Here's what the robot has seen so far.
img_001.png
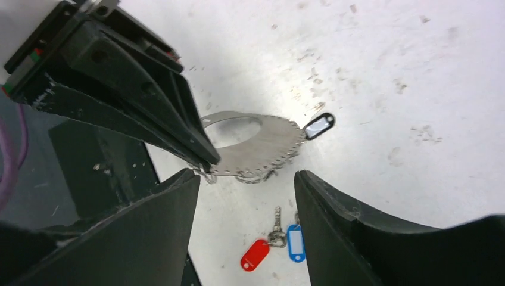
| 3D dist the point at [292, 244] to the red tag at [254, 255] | 0.052 meters |
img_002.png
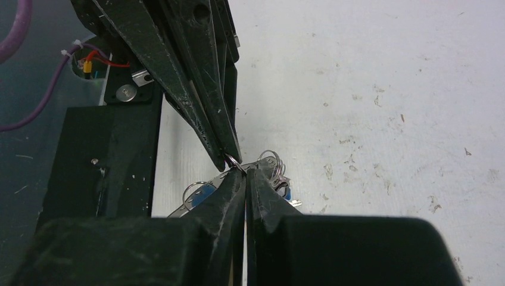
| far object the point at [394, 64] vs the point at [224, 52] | The point at [394, 64] |
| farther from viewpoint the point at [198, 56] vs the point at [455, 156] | The point at [455, 156] |
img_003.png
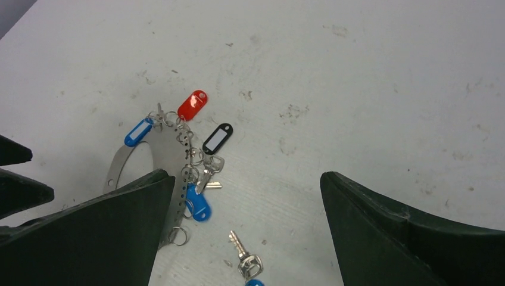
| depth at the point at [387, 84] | 0.319 meters |
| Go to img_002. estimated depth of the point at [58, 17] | 0.451 meters |
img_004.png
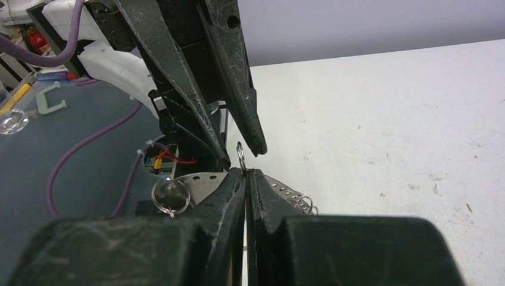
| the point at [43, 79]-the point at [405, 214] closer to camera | The point at [405, 214] |
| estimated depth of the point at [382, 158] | 0.418 meters |
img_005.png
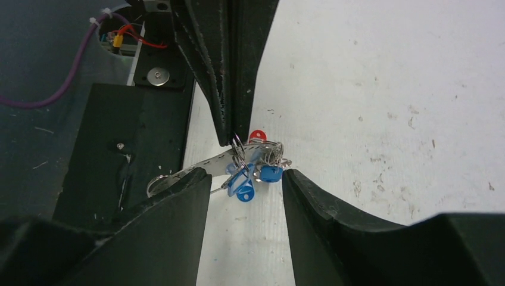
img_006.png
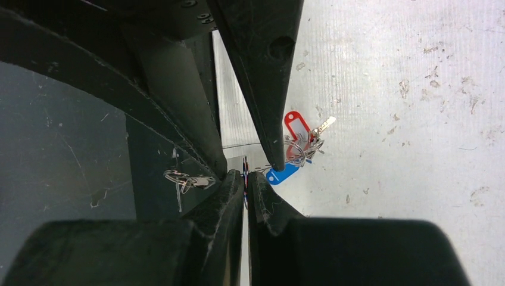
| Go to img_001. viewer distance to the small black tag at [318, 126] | 0.344 meters |
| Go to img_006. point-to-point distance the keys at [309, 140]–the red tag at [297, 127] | 0.023 meters |
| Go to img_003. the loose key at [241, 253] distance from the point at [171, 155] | 0.151 meters |
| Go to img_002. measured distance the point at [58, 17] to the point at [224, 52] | 0.463 meters |
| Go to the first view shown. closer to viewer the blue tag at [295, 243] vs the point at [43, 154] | The blue tag at [295, 243] |
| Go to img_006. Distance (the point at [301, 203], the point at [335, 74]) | 0.166 meters |
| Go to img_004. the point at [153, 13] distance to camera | 0.147 meters |
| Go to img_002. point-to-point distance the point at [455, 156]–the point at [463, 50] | 0.197 meters |
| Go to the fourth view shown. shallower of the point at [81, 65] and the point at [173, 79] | The point at [173, 79] |
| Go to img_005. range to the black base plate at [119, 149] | 0.325 meters |
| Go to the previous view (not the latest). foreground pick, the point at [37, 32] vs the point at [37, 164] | The point at [37, 164] |
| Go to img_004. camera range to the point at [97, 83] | 0.666 meters |
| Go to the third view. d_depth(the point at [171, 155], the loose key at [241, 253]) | 0.059 meters |
